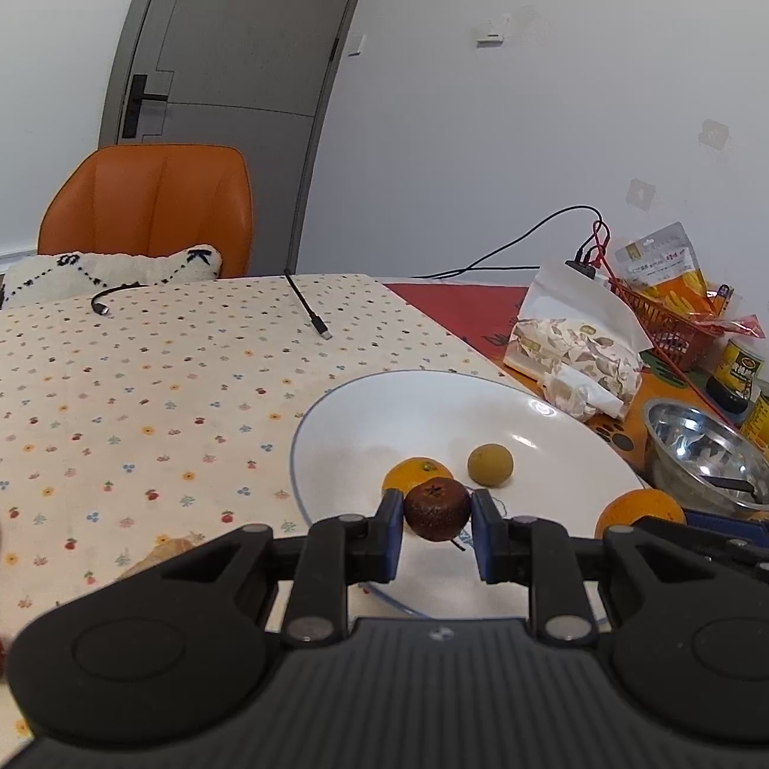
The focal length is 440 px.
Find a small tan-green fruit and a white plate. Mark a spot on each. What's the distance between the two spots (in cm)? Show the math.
Small tan-green fruit: at (489, 463), depth: about 26.6 cm
White plate: at (380, 420), depth: about 27.8 cm
Offset across the image: about 7.2 cm
Depth offset = 27.8 - 26.6 = 1.2 cm
Straight-line distance = sqrt(offset across the image^2 + depth offset^2) = sqrt(7.2^2 + 1.2^2) = 7.3 cm
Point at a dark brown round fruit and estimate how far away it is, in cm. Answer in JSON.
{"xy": [436, 511], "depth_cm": 14.0}
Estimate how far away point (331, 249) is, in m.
1.565
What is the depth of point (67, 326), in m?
0.304
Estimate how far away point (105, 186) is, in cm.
61.7
